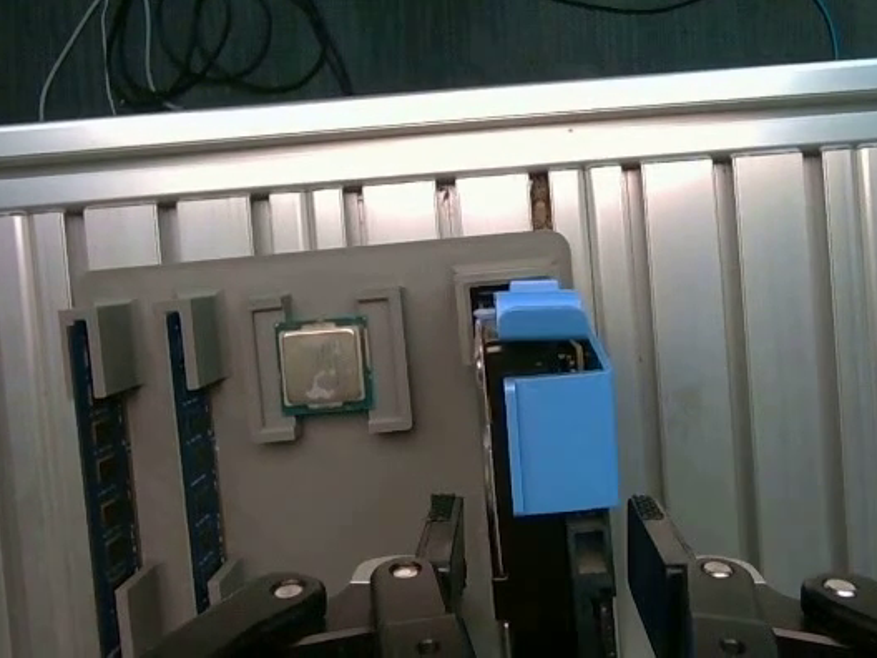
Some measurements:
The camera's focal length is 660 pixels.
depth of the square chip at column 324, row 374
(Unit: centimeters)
26.2
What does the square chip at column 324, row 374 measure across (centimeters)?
3.5
